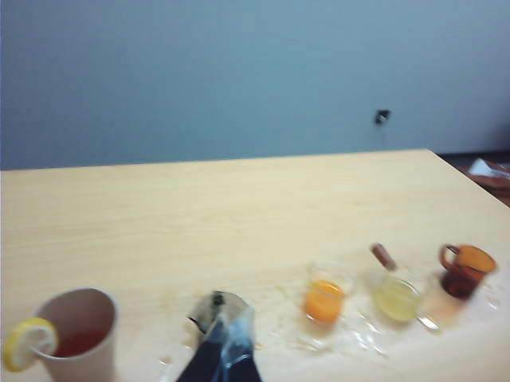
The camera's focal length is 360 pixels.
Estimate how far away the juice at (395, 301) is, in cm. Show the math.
Physical span ~ 5.3 cm
Edge pixels: (385, 313), (411, 286)
Apparent span = sqrt((411 - 385)**2 + (313 - 286)**2) = 37 px
Distance = focal length * physical span / apparent span = 360 * 5.3 / 37 = 51.6 cm
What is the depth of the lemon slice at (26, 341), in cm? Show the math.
Physical span ~ 3.1 cm
Edge pixels: (17, 325), (35, 357)
Apparent span = sqrt((35 - 17)**2 + (357 - 325)**2) = 37 px
Distance = focal length * physical span / apparent span = 360 * 3.1 / 37 = 30.2 cm
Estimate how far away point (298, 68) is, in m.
1.90
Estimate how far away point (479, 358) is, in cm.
45.6
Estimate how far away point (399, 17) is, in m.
1.96
